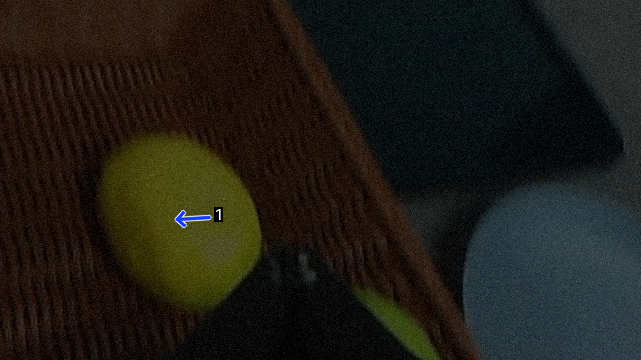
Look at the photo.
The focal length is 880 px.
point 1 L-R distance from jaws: Left by 4.3 centimeters.
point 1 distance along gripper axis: 17.8 centimeters.
